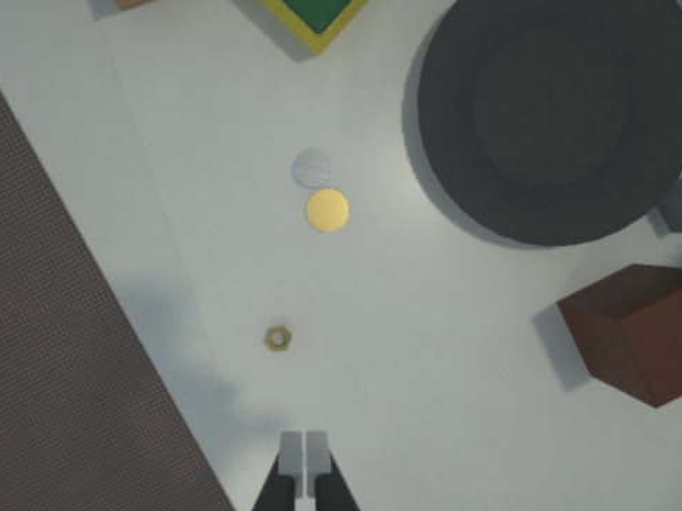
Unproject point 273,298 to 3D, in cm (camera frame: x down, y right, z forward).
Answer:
(2.5, -3.8, 23.7)

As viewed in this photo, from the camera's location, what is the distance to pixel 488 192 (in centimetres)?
23.3

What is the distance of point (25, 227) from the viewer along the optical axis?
98.0 cm

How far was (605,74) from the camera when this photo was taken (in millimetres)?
242

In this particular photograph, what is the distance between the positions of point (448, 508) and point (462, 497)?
0.035 feet

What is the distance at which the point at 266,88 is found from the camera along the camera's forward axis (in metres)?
0.230

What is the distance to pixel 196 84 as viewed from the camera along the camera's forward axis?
0.744ft

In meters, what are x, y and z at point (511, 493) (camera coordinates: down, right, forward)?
(0.141, 0.100, 0.256)

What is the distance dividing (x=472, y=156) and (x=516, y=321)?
9.7 centimetres

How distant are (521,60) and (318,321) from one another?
0.178 meters

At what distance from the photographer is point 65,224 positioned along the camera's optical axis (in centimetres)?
98.8

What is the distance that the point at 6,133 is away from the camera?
3.164 ft

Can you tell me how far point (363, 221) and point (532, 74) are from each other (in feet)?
0.389

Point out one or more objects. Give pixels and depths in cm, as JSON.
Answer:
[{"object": "coin", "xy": [326, 210], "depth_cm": 23.5}, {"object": "cube", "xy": [654, 332], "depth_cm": 20.5}, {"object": "nut", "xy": [279, 346], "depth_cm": 23.4}, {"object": "plate", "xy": [562, 97], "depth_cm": 24.1}]

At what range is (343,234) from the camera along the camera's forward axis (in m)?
0.238
